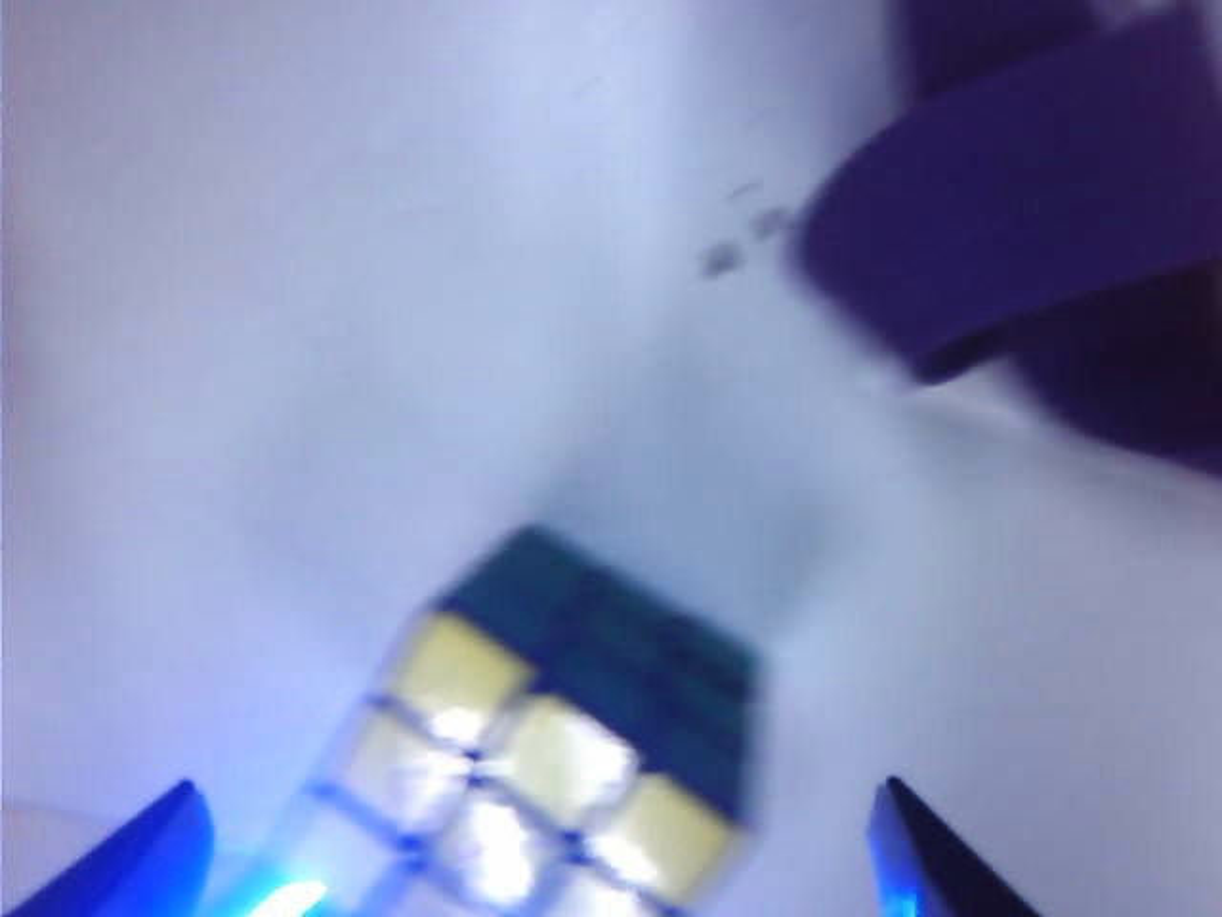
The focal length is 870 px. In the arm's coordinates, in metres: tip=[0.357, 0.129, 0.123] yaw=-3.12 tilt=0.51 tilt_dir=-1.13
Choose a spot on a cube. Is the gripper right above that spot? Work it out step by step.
Cube: pixel (518, 767)
Where the gripper would land: (682, 593)
Gap right in the image: about -0.015 m
Gap up in the image: about -0.015 m
Image right, in the arm's axes = (cos(yaw), sin(yaw)) = (cos(-3.12), sin(-3.12)) = (-1.000, -0.022)
Image up, in the arm's axes = (-sin(yaw), cos(yaw)) = (0.022, -1.000)
Move = gap right * image right + gap up * image up = -0.015 * (-1.000, -0.022) + (-0.015) * (0.022, -1.000) = (0.015, 0.015) m
Target = tip + move = (0.357, 0.129) + (0.015, 0.015) = (0.372, 0.144) m
Distance to move = sqrt(0.015^2 + 0.015^2) = 0.021 m
Lined up (within 0.02 m)? 0.021 >= 0.02, so no
